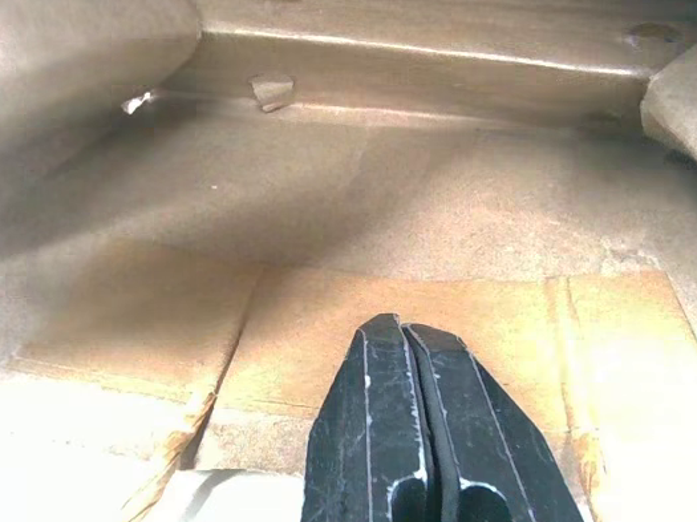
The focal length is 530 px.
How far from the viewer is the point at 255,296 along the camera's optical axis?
12.3cm

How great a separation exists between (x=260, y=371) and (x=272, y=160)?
0.228 ft

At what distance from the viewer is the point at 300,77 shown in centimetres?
15.8

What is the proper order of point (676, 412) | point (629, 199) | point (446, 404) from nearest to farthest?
point (446, 404) < point (676, 412) < point (629, 199)

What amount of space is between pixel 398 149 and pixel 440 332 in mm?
81

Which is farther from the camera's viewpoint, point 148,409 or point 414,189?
point 414,189

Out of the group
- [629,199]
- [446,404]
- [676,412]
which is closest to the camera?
[446,404]

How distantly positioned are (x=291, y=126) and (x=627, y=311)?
0.106 metres

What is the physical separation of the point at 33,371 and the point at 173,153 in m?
0.073

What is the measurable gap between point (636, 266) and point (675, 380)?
30mm

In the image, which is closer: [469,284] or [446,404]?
[446,404]

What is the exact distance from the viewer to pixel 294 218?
0.456 feet

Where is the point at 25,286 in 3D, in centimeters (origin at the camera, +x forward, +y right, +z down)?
(12.3, -7.5, 0.6)

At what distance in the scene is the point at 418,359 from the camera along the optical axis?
3.14 inches

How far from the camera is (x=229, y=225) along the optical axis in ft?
0.451

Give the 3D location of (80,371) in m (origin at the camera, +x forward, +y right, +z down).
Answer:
(0.109, -0.055, 0.023)

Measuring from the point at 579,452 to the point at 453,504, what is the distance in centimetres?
4.3

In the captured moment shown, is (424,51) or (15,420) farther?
(424,51)

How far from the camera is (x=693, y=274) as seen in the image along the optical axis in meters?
0.117

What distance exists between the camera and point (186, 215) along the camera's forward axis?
14.0cm

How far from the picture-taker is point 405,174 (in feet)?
0.486

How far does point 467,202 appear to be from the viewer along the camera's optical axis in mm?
142

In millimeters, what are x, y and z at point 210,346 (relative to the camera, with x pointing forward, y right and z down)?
(112, -29, 18)
